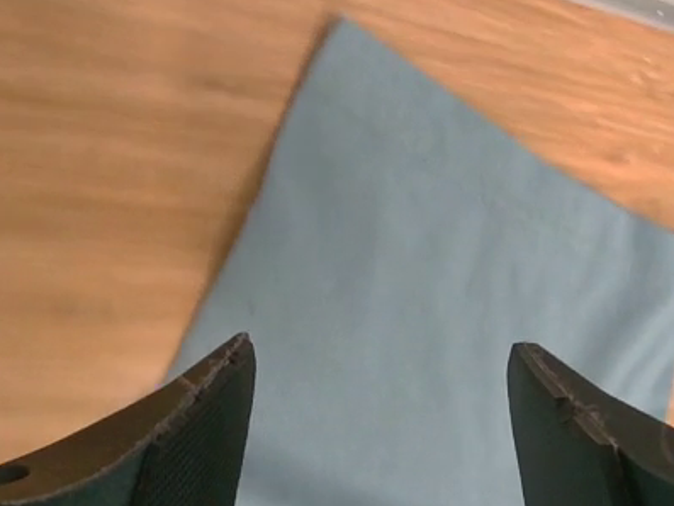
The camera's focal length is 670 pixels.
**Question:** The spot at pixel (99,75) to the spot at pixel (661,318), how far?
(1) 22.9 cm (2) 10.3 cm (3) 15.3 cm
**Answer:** 1

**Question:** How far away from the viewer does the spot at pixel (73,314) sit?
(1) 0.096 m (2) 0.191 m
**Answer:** 2

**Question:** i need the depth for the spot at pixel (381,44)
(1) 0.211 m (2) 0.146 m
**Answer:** 1

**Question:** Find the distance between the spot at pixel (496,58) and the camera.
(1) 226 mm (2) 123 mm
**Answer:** 1

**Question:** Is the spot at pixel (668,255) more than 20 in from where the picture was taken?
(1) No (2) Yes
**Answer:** 1

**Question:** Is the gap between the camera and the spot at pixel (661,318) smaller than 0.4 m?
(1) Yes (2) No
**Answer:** 1

